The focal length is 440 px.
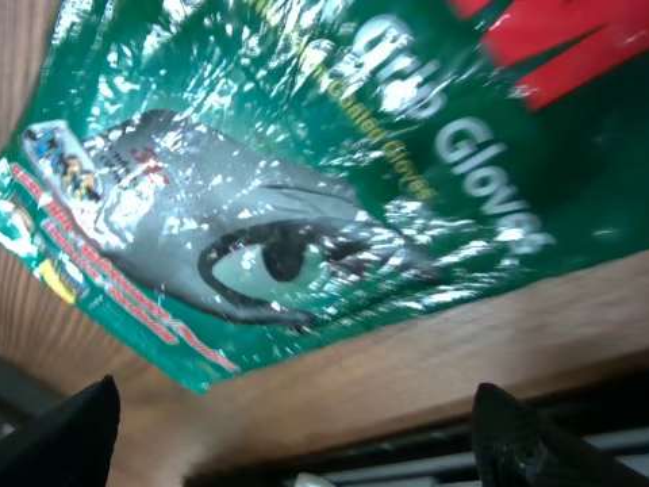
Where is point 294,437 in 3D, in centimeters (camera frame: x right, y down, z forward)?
(-2.0, 12.4, 28.0)

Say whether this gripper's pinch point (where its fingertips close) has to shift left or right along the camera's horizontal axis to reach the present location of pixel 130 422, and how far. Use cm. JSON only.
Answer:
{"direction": "left", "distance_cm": 17.4}

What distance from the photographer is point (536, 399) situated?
0.563 ft

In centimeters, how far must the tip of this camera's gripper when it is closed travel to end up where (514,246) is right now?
6.5

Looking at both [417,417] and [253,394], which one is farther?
[253,394]

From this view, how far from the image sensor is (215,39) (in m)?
0.10

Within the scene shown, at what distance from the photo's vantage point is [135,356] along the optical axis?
28.3 centimetres

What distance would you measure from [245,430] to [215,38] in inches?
10.71

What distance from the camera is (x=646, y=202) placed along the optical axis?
0.309 feet

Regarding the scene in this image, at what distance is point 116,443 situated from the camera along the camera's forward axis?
0.47 meters

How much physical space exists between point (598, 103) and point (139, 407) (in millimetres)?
376

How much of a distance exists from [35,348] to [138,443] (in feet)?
0.50

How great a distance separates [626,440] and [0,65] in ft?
0.81

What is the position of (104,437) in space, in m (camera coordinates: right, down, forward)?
(-0.044, 0.039, 0.085)

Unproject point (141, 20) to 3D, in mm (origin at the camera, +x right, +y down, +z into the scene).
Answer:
(-45, -54, 103)

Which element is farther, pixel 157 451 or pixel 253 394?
pixel 157 451

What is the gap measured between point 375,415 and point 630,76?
0.19m

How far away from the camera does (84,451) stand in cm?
7.7

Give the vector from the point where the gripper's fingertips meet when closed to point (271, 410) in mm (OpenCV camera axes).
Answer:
(-26, 67, 170)

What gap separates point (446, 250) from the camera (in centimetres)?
11.8

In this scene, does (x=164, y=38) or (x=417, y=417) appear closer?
(x=164, y=38)

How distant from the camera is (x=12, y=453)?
0.195 feet

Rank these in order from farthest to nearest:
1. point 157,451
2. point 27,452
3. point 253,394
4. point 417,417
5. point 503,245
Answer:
1. point 157,451
2. point 253,394
3. point 417,417
4. point 503,245
5. point 27,452

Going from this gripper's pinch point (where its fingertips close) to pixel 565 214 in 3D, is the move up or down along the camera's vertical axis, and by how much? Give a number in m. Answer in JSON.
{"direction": "up", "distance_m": 0.041}

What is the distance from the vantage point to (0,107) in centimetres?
16.3

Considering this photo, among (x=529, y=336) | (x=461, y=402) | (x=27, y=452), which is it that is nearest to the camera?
(x=27, y=452)
